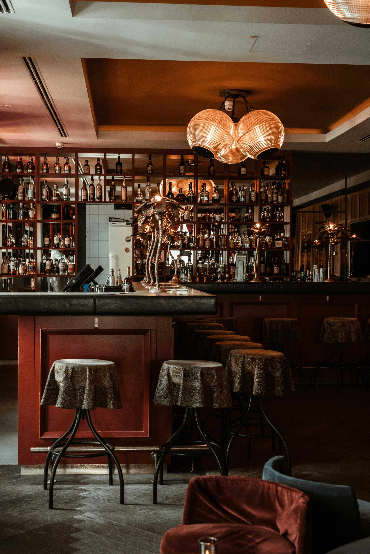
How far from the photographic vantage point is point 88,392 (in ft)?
8.15

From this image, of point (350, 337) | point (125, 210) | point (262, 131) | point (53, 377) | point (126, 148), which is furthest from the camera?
point (125, 210)

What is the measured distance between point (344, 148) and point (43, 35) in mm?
4903

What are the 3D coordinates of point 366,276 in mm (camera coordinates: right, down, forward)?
(2956, -14, 8016)

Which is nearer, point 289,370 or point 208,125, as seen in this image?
point 289,370

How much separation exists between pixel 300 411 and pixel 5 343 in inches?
164

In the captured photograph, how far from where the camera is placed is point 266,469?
1448 mm

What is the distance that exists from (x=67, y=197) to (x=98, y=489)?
5.22 metres

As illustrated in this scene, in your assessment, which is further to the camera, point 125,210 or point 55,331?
point 125,210

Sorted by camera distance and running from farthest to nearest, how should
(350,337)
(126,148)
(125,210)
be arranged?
(125,210), (126,148), (350,337)

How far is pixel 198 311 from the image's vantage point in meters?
2.70

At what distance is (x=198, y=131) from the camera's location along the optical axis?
4520 mm

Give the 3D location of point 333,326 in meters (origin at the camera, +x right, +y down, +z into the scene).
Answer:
(1.58, 0.52, 5.24)

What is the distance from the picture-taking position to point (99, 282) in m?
8.95

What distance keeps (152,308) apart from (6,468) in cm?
135

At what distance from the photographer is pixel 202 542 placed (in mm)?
938

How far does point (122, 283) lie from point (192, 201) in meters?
2.60

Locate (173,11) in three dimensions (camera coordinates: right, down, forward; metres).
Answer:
(-0.08, -1.86, 3.43)

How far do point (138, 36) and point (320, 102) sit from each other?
297 cm

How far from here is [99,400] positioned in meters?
2.53

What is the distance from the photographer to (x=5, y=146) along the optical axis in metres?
7.06

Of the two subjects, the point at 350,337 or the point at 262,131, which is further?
the point at 350,337

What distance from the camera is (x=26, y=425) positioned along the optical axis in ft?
9.51
